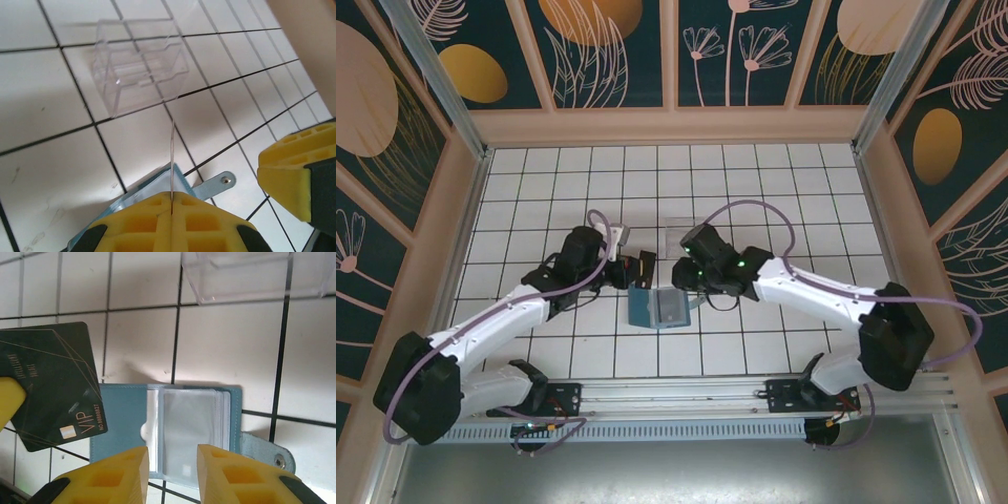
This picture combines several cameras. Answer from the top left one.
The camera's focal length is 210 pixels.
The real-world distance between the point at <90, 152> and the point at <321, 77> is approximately 649 mm.
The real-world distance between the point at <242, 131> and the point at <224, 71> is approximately 117 mm.
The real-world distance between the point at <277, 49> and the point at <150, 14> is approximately 364 mm.
